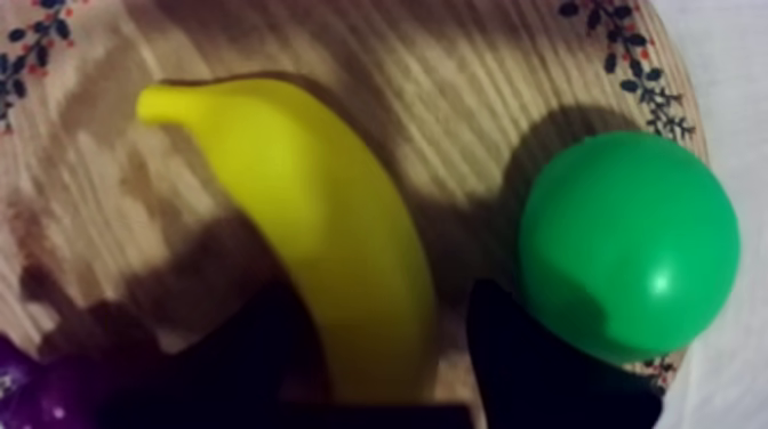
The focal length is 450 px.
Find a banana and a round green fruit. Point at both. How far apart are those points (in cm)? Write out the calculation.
Banana: pixel (310, 218), depth ≈ 9.6 cm
Round green fruit: pixel (629, 245), depth ≈ 8.8 cm
Offset in the image plane ≈ 7.0 cm
Depth offset = 9.6 - 8.8 = 0.8 cm
Distance = sqrt(offset in the image plane^2 + depth offset^2) = sqrt(7.0^2 + 0.8^2) = 7.0 cm
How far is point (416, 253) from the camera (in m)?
0.112
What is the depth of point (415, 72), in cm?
12.3
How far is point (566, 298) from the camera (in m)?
0.100
